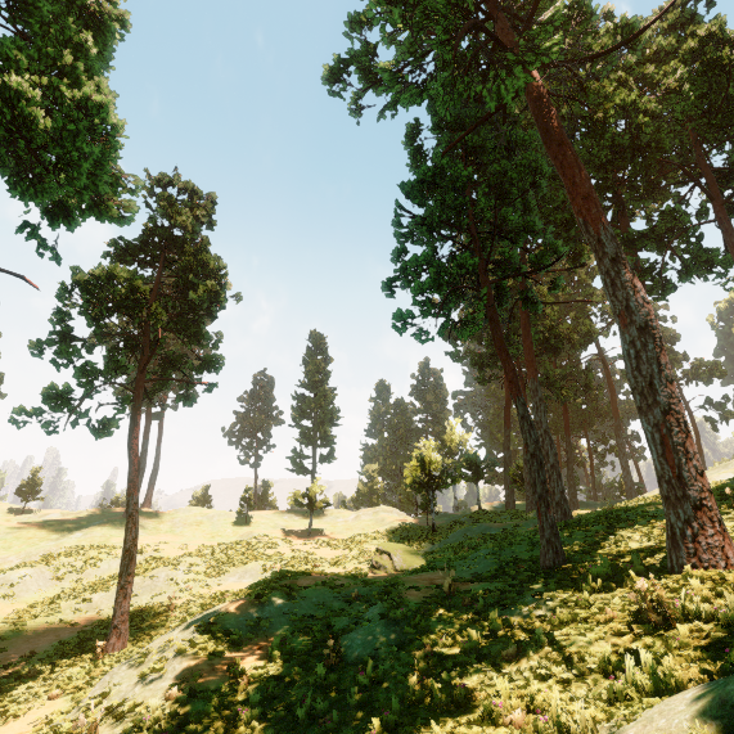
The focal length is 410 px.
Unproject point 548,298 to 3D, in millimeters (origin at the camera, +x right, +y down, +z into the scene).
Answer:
(18205, -6812, 40570)

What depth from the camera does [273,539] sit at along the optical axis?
33506 millimetres

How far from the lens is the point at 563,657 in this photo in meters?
7.74

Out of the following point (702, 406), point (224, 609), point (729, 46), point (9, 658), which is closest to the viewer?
point (224, 609)

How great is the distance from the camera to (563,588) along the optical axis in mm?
10550

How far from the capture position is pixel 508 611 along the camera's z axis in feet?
36.2

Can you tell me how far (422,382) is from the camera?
235 feet

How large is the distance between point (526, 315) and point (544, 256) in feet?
38.7

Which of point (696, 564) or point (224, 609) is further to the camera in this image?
point (224, 609)

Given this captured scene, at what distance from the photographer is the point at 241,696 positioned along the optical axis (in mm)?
9853

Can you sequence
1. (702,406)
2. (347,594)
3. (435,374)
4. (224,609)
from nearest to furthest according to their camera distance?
(224,609)
(347,594)
(702,406)
(435,374)

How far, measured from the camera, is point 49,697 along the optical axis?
13725mm

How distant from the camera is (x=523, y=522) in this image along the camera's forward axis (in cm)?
2635

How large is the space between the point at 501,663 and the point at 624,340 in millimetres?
9359

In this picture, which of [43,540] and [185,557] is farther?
[43,540]

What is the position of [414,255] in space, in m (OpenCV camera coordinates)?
(1.98, -4.58, 16.77)

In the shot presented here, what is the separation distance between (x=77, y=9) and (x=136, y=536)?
62.9ft

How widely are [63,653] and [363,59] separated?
29666 mm

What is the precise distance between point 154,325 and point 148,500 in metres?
39.2

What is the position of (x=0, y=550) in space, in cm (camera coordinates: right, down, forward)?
(-2694, 1355, 3126)

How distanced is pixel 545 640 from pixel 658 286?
24060mm

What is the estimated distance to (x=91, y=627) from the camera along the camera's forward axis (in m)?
20.6

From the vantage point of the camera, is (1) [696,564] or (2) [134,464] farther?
(2) [134,464]
